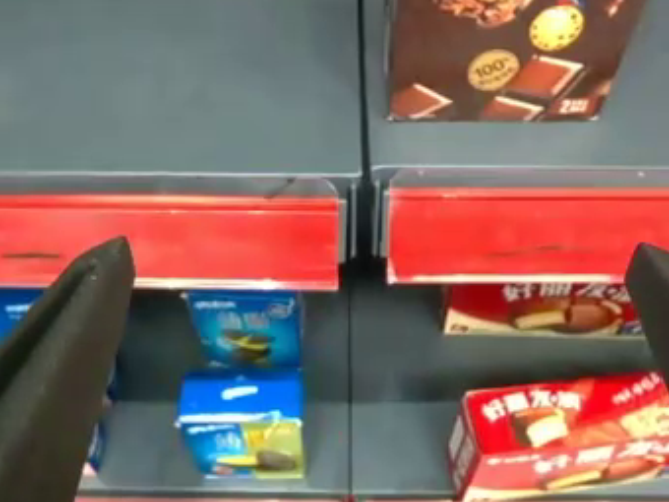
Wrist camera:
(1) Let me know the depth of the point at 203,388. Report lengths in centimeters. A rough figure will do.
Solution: 49
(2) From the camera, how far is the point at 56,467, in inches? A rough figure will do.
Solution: 3
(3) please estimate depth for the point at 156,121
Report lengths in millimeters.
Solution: 295
